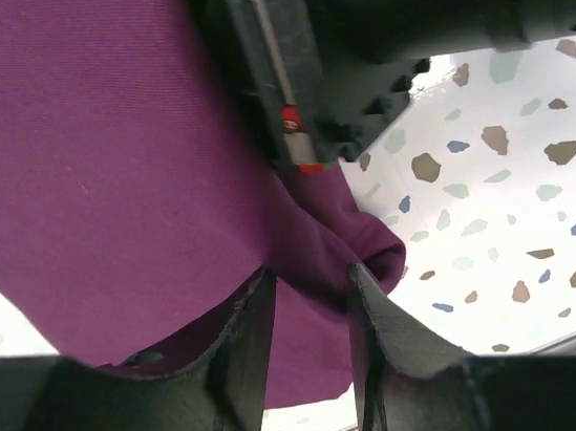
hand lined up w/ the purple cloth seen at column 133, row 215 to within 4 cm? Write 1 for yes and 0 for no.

0

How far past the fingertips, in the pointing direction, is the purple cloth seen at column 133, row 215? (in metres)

Approximately 0.03 m

